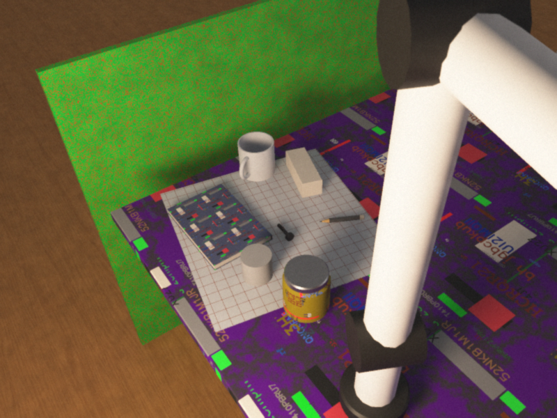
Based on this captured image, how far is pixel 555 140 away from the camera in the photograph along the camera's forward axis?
0.337 meters

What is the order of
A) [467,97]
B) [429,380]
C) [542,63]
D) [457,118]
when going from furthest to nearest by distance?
[429,380] > [457,118] > [467,97] > [542,63]

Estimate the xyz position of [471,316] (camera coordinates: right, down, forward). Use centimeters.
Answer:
(35.8, 20.0, 97.9)

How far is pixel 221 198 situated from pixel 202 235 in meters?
0.123

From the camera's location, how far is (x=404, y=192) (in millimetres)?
514

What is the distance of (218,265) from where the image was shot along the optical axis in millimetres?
1081

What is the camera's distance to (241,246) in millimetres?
1104

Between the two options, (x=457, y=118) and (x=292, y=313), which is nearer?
(x=457, y=118)

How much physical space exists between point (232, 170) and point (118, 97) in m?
0.340

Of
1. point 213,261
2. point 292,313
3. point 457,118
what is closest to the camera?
point 457,118

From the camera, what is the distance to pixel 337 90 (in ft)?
5.830

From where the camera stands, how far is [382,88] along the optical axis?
190.9 centimetres

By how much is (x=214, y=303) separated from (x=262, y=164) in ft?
1.232

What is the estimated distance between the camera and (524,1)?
38.8cm

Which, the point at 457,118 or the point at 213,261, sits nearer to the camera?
the point at 457,118

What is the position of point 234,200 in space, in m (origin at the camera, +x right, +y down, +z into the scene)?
(-0.102, -0.020, 1.209)

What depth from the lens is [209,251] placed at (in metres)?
1.096

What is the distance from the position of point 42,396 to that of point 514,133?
1.872 m

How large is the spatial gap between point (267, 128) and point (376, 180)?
53.2 cm

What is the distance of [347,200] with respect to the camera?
1.218 m

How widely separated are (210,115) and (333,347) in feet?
2.726

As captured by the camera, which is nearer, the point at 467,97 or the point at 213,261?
the point at 467,97

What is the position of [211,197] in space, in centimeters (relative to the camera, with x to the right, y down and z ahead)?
(-15.5, -2.7, 121.8)
